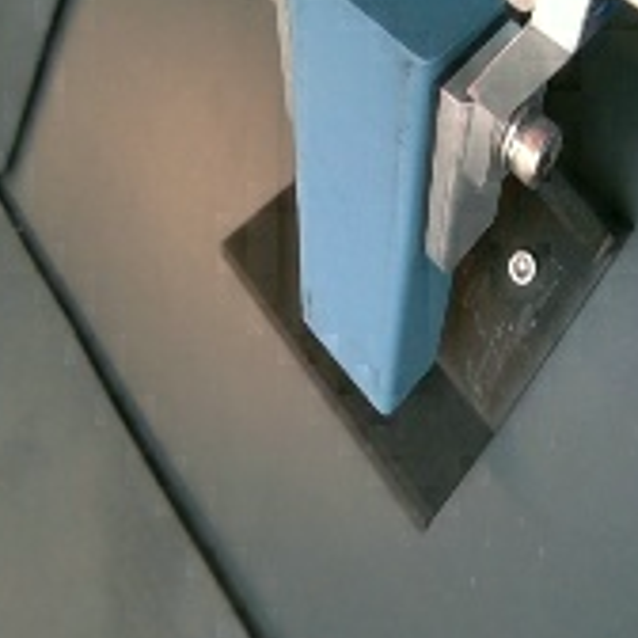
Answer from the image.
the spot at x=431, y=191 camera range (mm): 126
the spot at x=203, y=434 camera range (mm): 321
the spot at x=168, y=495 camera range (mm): 338
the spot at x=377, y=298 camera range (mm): 157
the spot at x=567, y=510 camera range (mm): 222
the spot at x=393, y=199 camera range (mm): 133
